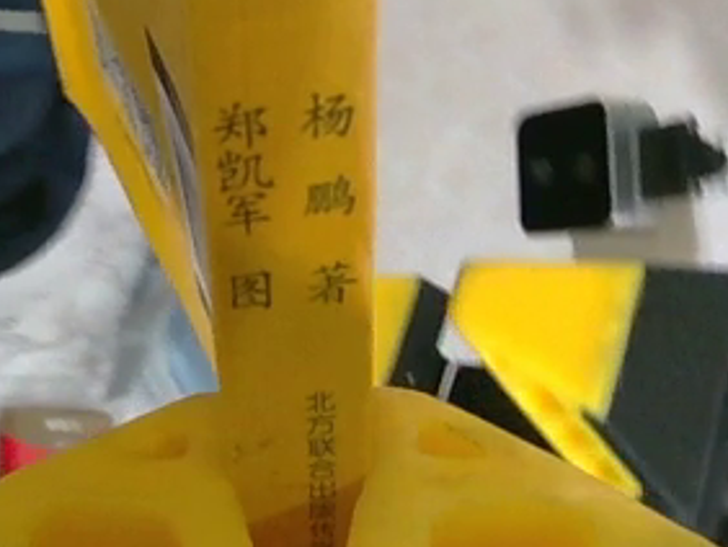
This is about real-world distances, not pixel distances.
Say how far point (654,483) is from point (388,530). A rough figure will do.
6 in
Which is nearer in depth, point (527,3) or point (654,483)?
point (654,483)
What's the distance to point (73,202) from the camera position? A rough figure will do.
17 in
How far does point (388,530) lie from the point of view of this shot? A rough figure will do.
3 in
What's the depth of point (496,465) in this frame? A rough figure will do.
3 in
